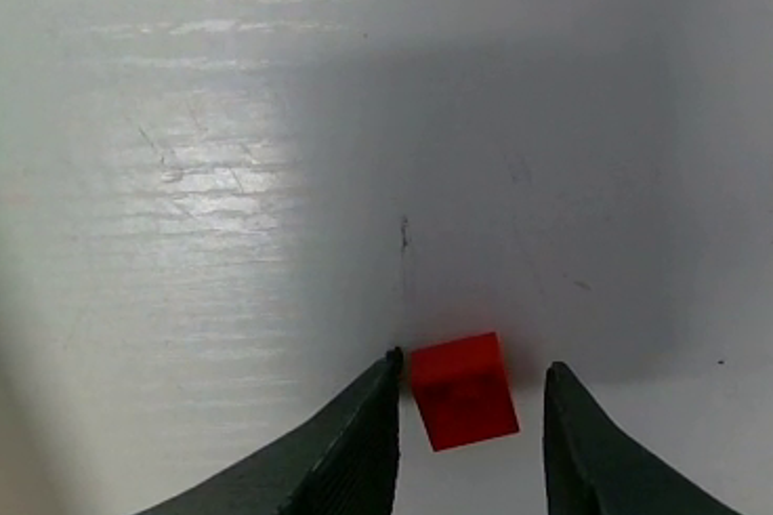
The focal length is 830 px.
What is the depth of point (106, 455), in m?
0.156
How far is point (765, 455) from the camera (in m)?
0.169
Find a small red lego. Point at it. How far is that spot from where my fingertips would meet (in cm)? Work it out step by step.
Where the fingertips would meet: pixel (468, 372), depth ≈ 14.9 cm
Small red lego: pixel (463, 389), depth ≈ 14.6 cm
Forward = object depth − fingertip depth = 14.6 − 14.9 = -0.3 cm
Right of the fingertips ≈ -0.1 cm
Down from the fingertips ≈ 0.3 cm
Straight-line distance = √(forward² + right² + down²) = √((-0.3)² + (-0.1)² + 0.3²) = 0.4 cm
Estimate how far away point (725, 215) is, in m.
0.142
